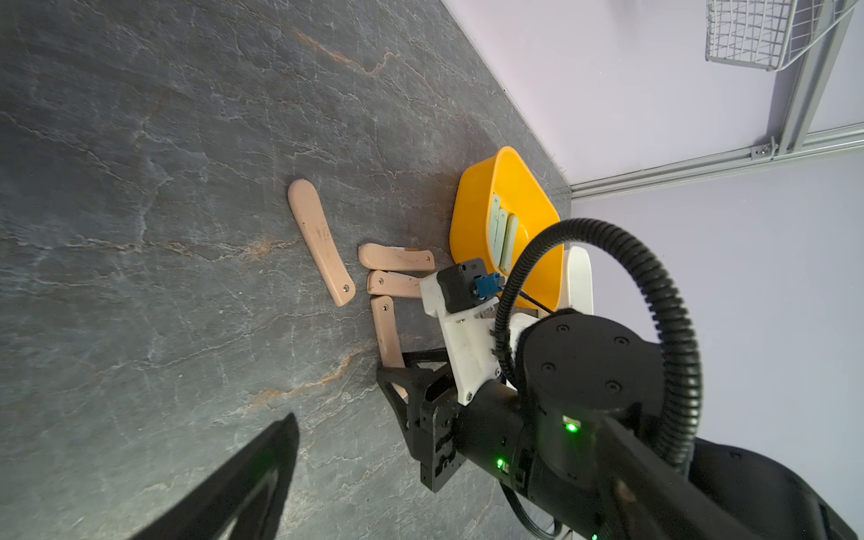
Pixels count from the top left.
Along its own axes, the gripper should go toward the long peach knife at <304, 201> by 101mm left and 24mm up.
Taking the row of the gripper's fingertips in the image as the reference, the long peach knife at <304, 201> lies above it.
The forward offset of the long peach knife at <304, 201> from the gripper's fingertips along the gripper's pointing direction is 168mm.
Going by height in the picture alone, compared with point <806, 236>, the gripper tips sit lower.
